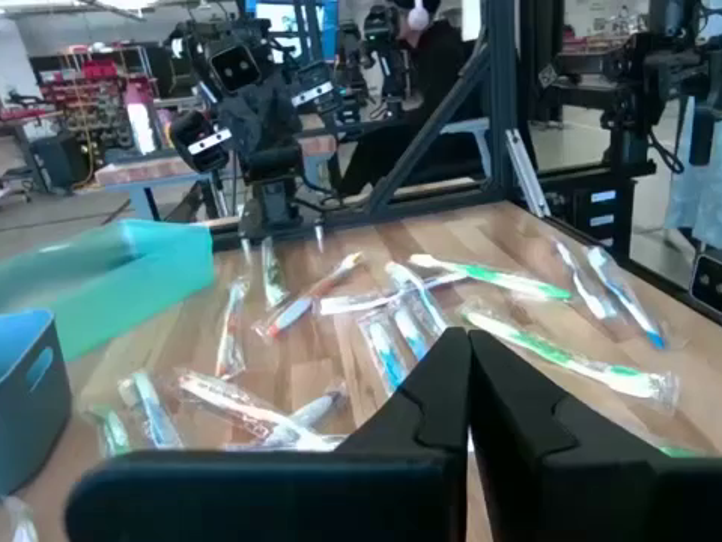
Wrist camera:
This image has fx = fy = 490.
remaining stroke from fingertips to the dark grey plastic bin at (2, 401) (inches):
6.3
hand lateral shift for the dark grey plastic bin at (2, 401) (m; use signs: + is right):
-0.275
